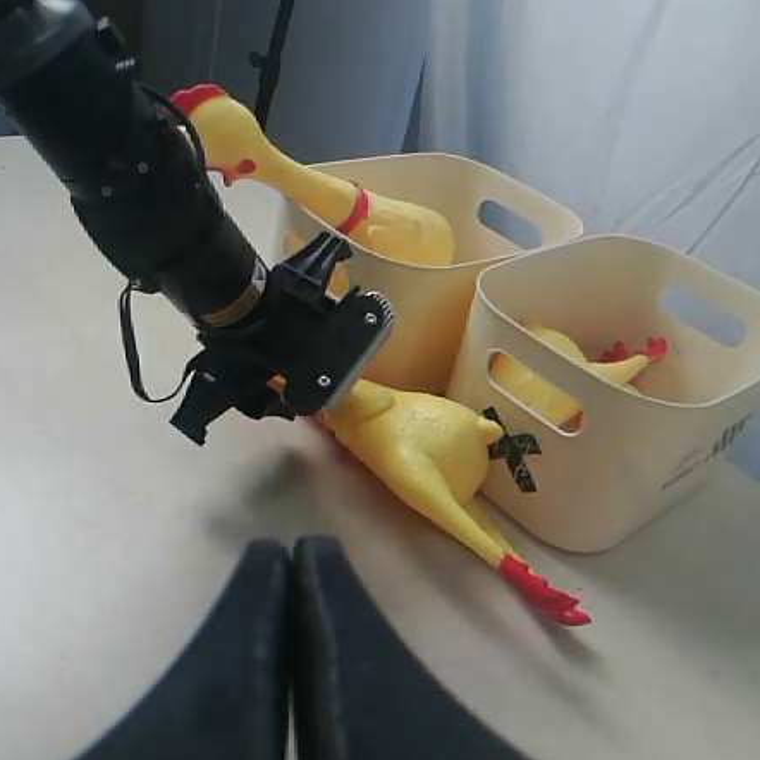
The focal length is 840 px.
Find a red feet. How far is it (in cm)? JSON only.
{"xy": [559, 606], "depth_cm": 49.9}
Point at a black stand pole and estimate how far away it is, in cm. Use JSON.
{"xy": [269, 64], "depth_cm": 122.6}
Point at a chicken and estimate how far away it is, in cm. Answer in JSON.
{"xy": [422, 442], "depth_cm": 54.5}
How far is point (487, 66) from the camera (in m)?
1.04
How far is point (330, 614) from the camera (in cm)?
9.3
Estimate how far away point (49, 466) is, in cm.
56.8
